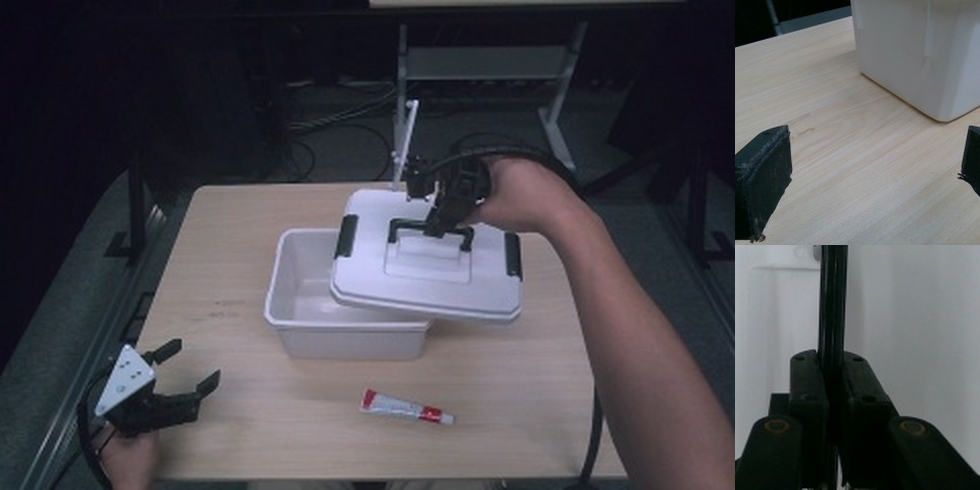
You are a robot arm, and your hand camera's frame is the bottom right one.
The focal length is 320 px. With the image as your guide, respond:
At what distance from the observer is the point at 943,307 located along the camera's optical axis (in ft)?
0.587

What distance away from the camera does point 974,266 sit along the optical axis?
0.582 feet

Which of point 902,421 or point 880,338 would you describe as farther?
point 880,338

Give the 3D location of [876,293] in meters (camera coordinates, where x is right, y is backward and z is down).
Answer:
(0.009, -0.169, -0.039)

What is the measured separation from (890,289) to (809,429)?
113 millimetres

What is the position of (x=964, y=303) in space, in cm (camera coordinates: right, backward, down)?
(5.6, -18.1, -3.4)

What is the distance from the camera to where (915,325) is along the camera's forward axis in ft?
0.584

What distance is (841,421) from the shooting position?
8.7cm

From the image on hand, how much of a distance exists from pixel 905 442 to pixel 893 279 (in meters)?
0.118

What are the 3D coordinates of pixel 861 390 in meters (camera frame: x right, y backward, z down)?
(0.001, -0.083, 0.006)

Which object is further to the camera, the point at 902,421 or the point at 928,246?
the point at 928,246

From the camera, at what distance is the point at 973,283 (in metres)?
0.180

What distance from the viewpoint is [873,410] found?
0.078 m

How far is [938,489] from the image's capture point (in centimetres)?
5.8

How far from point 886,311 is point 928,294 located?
0.077 ft

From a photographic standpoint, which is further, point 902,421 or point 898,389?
point 898,389

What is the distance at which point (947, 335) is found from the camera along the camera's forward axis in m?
0.183

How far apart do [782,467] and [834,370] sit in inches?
1.59

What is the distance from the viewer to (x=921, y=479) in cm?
6.0

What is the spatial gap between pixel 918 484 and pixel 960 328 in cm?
13.9
